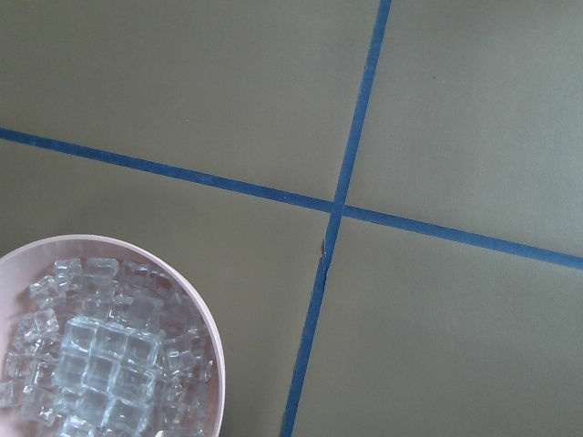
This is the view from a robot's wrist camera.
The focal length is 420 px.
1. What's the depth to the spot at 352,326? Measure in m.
0.364 m
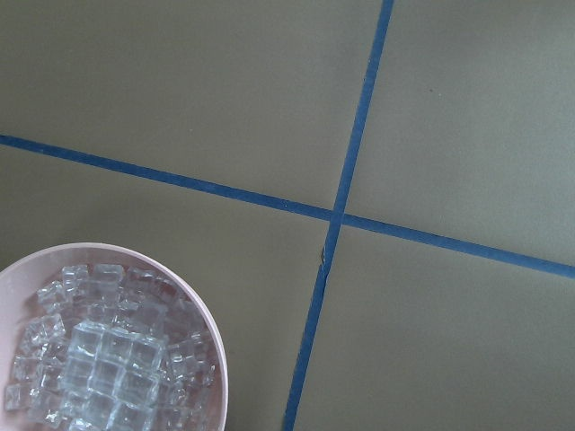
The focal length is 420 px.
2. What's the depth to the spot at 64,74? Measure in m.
0.408 m
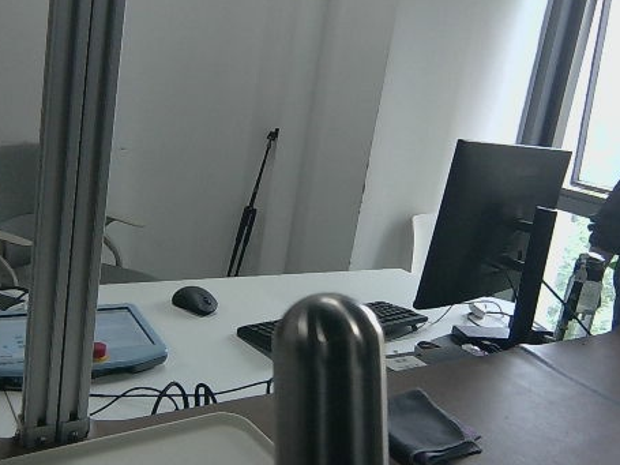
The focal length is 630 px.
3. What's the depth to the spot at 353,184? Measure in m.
2.528 m
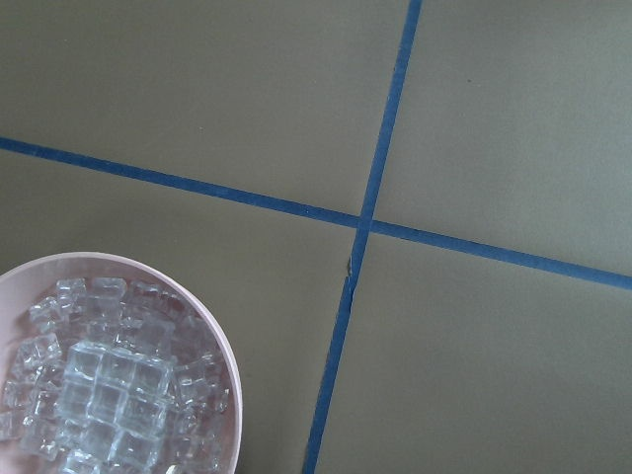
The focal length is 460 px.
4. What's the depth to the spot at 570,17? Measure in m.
0.376 m
